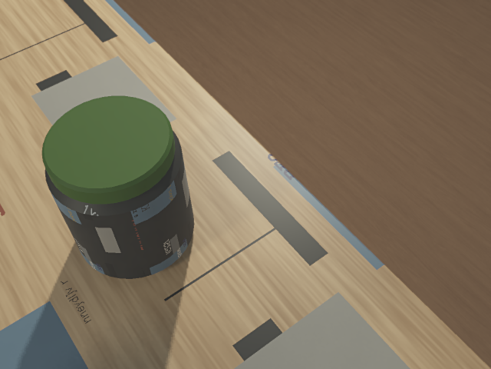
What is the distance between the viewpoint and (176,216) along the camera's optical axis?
38.4 centimetres

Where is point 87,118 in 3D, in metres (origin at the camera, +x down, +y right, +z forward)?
(-0.043, -0.102, 0.367)

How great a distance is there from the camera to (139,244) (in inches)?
14.74

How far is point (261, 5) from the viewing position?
2.121 m

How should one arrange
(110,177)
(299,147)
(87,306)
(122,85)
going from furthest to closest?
(299,147)
(122,85)
(87,306)
(110,177)

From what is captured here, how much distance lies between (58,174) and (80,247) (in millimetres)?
78

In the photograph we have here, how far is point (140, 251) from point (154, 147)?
0.251ft

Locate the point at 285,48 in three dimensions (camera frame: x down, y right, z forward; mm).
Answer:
(-470, 137, 1964)

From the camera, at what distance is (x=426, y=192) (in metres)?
1.569

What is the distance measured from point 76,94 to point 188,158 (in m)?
0.138

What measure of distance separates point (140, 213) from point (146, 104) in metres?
0.074

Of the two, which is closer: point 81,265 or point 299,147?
point 81,265

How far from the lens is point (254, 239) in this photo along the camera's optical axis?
1.415 ft

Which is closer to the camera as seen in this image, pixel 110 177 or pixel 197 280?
pixel 110 177

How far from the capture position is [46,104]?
20.83 inches

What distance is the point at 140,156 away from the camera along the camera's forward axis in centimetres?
34.6

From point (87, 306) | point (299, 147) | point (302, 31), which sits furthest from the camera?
point (302, 31)

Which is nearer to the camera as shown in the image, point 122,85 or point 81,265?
point 81,265

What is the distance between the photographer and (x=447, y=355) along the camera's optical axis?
0.372 metres

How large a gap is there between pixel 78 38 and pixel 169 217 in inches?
11.81

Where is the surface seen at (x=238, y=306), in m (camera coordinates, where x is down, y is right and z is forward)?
(0.086, -0.005, 0.398)

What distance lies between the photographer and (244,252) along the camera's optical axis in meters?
0.425

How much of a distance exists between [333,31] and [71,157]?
1797mm
